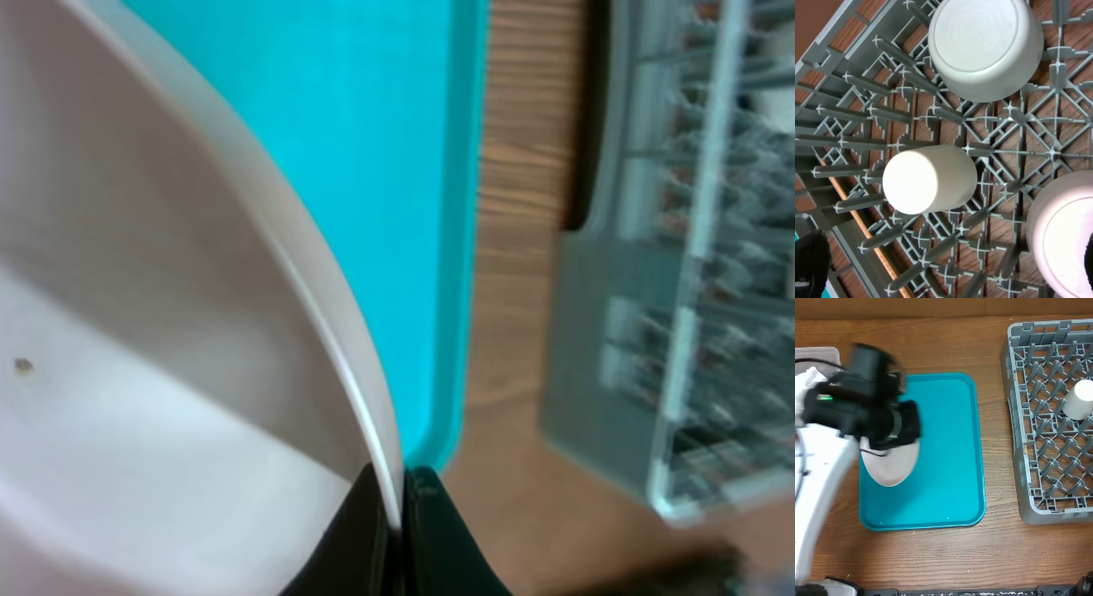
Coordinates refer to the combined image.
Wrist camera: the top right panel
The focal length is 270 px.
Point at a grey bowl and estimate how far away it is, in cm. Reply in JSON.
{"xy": [983, 46], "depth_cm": 24.0}
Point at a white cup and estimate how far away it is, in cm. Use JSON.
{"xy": [930, 179], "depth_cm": 23.1}
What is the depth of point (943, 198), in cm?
24.5
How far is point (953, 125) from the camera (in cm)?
34.2
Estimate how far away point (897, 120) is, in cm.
34.3
